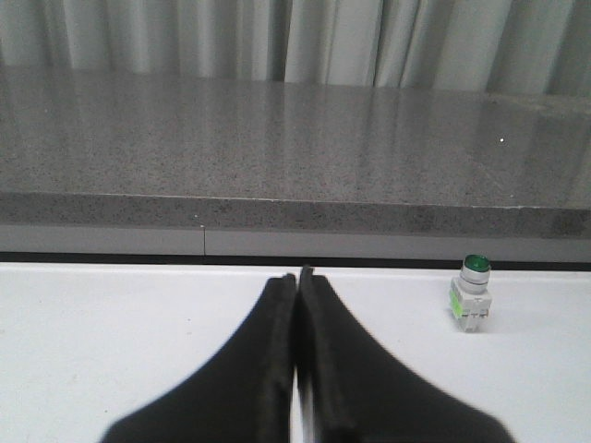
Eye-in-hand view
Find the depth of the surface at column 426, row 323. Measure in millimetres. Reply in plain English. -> Seen from the camera, the surface at column 426, row 323 lies at a depth of 487 millimetres.
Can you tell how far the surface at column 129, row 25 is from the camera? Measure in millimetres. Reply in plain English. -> From where the picture was taken, the surface at column 129, row 25 is about 1009 millimetres away.
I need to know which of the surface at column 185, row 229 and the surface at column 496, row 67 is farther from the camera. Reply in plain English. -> Looking at the surface at column 185, row 229 and the surface at column 496, row 67, the one further back is the surface at column 496, row 67.
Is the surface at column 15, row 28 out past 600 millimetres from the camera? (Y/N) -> Y.
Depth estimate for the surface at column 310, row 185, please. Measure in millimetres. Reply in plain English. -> The camera's distance to the surface at column 310, row 185 comes out to 556 millimetres.
